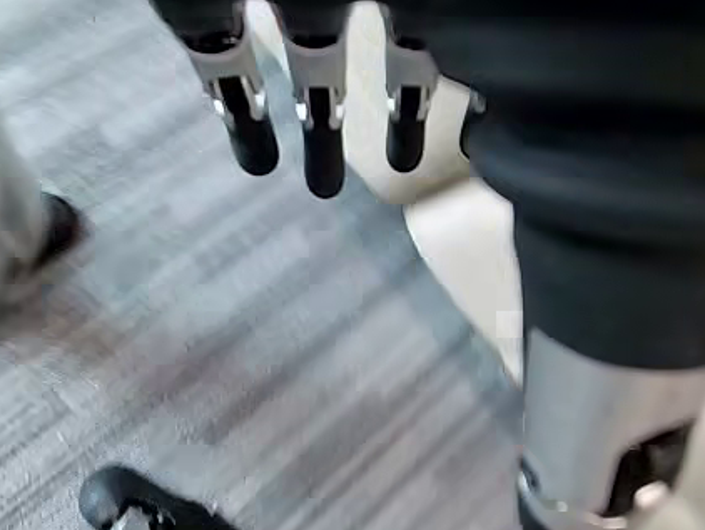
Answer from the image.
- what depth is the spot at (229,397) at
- approximately 597mm
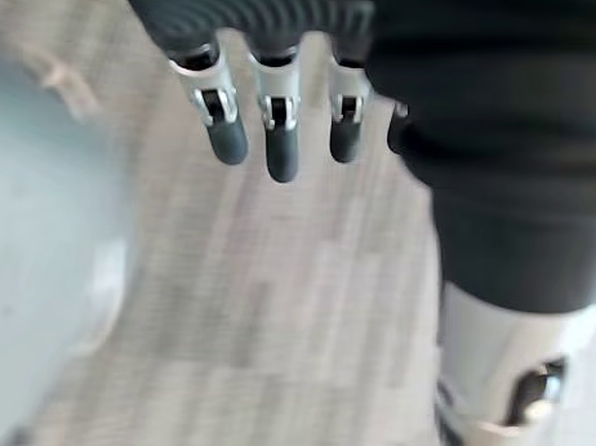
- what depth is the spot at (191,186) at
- approximately 577mm
